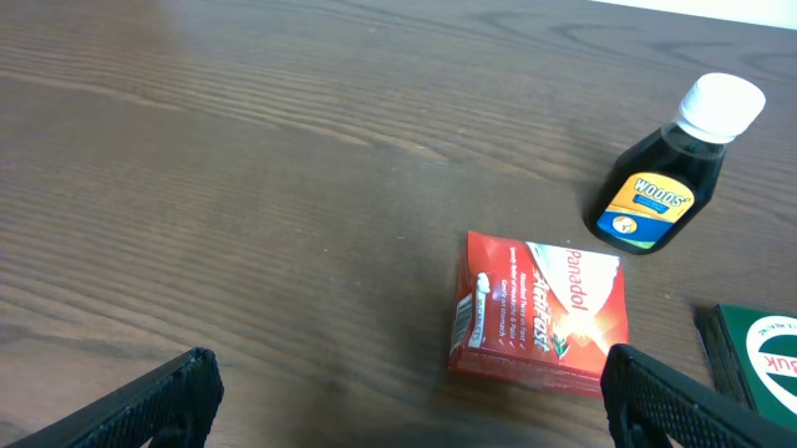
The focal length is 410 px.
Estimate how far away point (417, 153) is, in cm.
31.2
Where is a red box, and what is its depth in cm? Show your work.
Location: (541, 319)
Edges: (457, 302), (628, 330)
Apparent span = √((628 − 457)² + (330 − 302)²) = 173 px
True span ≈ 8.3 cm
Distance = focal length × true span ÷ apparent span = 410 × 8.3 ÷ 173 = 19.7 cm
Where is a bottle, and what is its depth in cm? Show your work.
Location: (656, 191)
Edges: (650, 135), (711, 196)
Apparent span = √((711 − 650)² + (196 − 135)²) = 86 px
True span ≈ 4.6 cm
Distance = focal length × true span ÷ apparent span = 410 × 4.6 ÷ 86 = 21.9 cm
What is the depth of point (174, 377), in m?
0.079
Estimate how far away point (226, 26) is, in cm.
41.8
